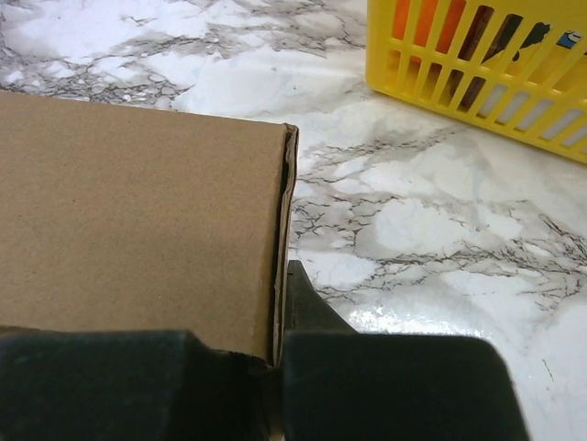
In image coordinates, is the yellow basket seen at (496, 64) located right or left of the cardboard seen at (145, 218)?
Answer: right
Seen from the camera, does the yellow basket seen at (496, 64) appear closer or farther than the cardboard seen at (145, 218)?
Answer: farther
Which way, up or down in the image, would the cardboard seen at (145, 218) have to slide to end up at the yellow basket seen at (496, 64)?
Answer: up
